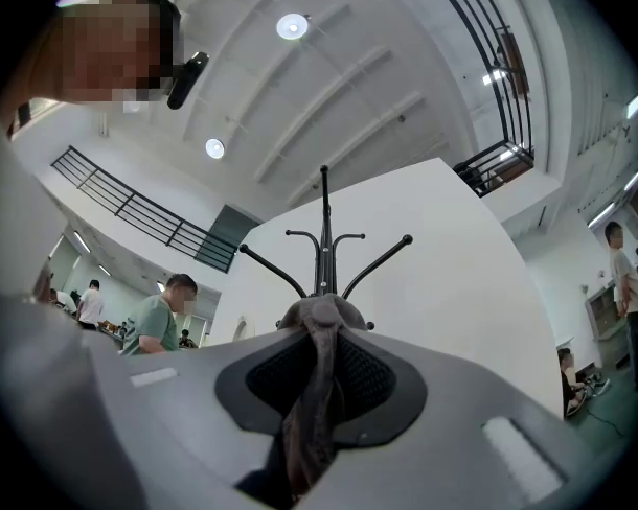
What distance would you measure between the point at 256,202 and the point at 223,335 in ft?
15.786

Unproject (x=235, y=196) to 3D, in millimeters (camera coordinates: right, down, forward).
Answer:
(-2904, -2003, 4972)

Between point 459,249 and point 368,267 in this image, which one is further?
point 459,249

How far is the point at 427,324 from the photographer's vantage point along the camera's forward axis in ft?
1.219

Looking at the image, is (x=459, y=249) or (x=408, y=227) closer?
(x=459, y=249)

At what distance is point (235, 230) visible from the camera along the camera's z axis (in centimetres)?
464.3

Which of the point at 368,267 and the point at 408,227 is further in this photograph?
the point at 408,227

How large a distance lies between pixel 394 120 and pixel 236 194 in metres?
5.422

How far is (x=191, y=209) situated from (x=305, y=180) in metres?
3.734

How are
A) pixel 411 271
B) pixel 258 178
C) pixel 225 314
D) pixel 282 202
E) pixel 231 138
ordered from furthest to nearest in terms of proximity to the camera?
1. pixel 282 202
2. pixel 258 178
3. pixel 231 138
4. pixel 225 314
5. pixel 411 271

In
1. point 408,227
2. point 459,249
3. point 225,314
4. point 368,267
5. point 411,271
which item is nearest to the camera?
point 368,267

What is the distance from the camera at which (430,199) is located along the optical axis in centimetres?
53.5

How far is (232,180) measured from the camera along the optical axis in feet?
16.324

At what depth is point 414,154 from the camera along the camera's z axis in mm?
3776

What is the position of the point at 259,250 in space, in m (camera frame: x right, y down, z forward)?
(-0.810, -0.062, 2.099)

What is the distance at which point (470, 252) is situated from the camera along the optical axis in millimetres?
355

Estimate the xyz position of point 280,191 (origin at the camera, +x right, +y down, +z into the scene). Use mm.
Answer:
(-1467, -2407, 5703)

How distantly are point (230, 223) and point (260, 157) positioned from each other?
2368 mm

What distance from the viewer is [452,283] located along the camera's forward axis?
365mm

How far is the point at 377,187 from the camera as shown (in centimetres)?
83.2

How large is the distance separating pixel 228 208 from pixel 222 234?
1.156 metres

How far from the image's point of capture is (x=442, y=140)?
3113 millimetres

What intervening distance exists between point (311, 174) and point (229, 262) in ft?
12.539
